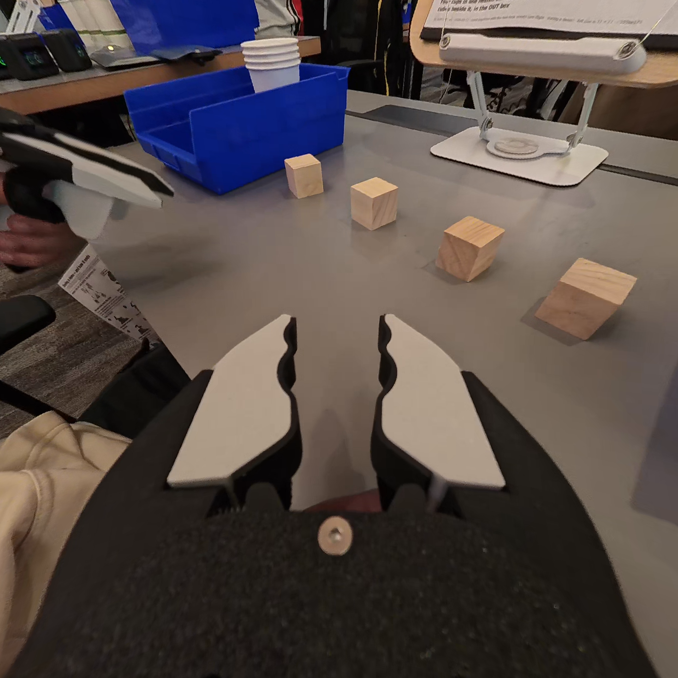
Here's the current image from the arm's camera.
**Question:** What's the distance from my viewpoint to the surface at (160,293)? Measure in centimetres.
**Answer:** Close to 28.4 centimetres.

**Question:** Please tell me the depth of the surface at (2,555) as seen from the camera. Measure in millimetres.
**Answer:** The surface at (2,555) sits about 160 millimetres away.

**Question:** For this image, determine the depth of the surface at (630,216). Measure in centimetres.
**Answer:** About 32.6 centimetres from the camera.

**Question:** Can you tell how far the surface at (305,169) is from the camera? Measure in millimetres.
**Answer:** It's roughly 376 millimetres from the lens.

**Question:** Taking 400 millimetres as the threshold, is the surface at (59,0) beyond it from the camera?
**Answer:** Yep

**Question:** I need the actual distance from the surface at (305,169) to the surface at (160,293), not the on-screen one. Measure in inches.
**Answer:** It comes to 9.5 inches.

